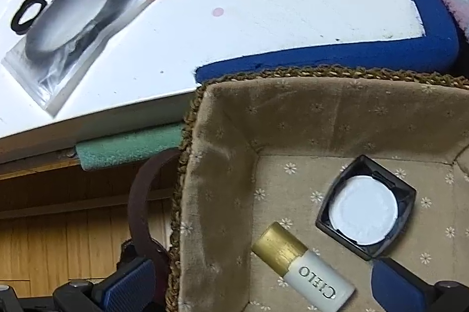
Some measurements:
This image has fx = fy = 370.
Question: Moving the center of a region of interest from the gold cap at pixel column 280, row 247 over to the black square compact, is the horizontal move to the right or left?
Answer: right

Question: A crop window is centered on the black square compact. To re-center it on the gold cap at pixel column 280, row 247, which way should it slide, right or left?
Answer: left

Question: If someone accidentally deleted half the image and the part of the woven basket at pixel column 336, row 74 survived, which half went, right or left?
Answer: left

